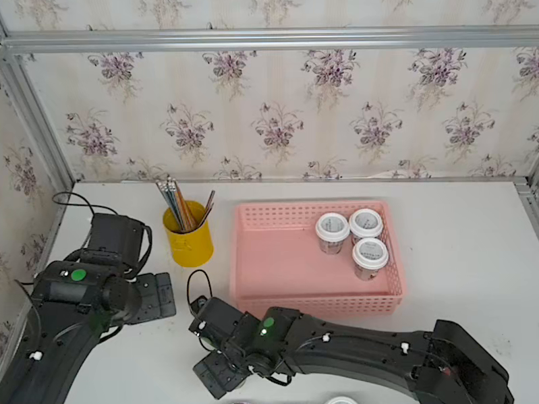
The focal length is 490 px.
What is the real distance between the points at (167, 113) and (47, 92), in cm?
25.6
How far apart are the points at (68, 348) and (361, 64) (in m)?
0.82
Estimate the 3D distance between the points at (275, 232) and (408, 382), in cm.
64.1
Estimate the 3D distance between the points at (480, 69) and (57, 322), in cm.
95.9
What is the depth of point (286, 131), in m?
1.17
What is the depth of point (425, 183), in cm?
128.0
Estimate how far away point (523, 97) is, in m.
1.10
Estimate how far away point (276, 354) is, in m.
0.60
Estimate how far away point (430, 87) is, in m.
1.09
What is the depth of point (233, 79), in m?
1.06
